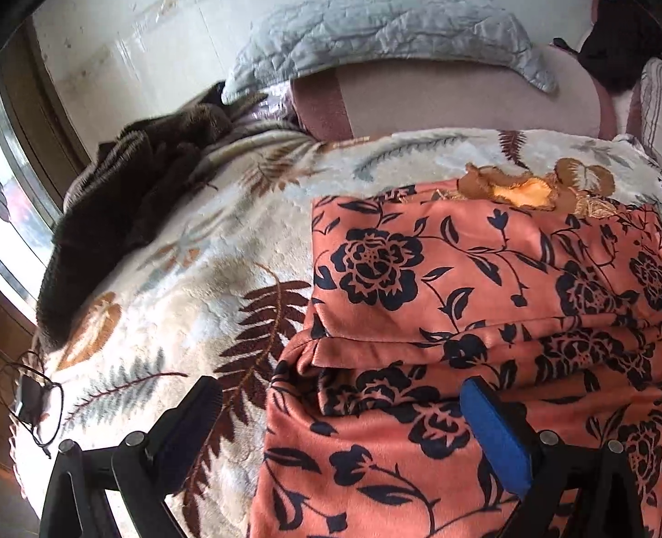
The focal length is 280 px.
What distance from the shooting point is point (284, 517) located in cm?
10.4

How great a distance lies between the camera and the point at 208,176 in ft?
1.50

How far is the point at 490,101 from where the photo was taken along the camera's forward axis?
41.7cm

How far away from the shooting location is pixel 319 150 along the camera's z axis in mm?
465

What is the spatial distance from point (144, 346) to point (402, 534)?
0.27 meters

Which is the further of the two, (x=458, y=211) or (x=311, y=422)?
(x=458, y=211)

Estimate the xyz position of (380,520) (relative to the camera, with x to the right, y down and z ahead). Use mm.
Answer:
(24, 125, 96)

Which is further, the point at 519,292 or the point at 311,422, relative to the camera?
the point at 519,292

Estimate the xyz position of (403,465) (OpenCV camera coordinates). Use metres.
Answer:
(0.038, 0.102, 0.117)

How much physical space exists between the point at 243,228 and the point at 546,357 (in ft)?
1.04

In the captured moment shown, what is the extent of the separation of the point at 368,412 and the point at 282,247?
0.641 feet

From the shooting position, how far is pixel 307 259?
0.27 m

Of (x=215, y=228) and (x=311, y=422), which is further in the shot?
(x=215, y=228)

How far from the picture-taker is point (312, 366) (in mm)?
162

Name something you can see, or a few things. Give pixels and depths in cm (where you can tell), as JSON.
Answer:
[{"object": "dark striped cloth", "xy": [125, 202], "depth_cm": 36.6}, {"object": "grey quilted pillow", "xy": [386, 23]}, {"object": "leaf-print blanket", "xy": [180, 280], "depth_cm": 24.7}]

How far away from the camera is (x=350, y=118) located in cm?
48.9

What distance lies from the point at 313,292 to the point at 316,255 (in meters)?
0.04

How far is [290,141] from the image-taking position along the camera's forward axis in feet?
1.62
